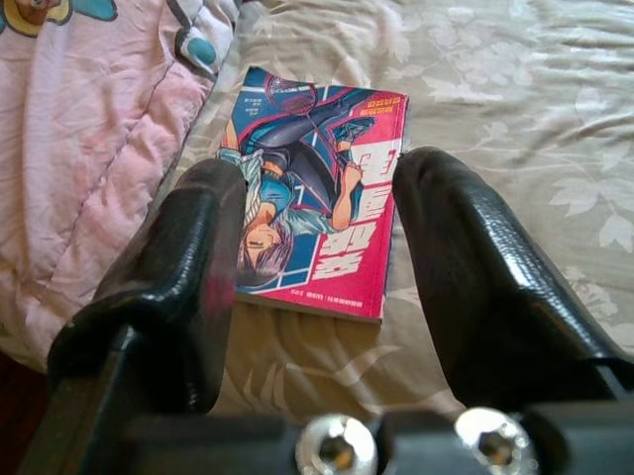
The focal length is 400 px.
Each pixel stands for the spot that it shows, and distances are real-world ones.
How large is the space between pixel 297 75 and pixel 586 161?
26.7 centimetres

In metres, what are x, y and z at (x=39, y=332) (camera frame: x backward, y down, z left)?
(-0.275, 0.068, 0.193)

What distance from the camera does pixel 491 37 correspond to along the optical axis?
406 mm

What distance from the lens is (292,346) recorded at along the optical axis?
267 mm

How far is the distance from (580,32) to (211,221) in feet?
1.612

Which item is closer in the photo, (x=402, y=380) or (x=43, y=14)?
(x=402, y=380)

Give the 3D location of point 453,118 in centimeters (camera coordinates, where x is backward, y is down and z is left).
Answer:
(-35.0, -10.4, -12.4)

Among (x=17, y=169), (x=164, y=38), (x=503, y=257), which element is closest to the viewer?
(x=503, y=257)

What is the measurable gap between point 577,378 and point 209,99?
378 mm

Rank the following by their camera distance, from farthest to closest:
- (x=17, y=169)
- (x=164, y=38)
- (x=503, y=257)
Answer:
1. (x=164, y=38)
2. (x=17, y=169)
3. (x=503, y=257)

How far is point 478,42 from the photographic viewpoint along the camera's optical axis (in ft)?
1.321

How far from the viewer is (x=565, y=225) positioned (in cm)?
28.9

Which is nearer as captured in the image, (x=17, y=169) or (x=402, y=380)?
(x=402, y=380)

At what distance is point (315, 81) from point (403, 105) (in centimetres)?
9.2

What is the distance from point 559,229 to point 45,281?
0.377 metres

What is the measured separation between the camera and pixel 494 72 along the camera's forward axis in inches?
14.87

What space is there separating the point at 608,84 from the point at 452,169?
39.7 centimetres

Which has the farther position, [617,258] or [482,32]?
[482,32]

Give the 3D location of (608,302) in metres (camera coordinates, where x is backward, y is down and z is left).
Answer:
(-0.258, 0.045, -0.195)

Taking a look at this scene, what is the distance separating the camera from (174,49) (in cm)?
37.8

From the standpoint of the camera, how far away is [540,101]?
1.167 feet

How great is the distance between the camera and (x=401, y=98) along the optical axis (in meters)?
0.351

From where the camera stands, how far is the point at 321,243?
0.286 m
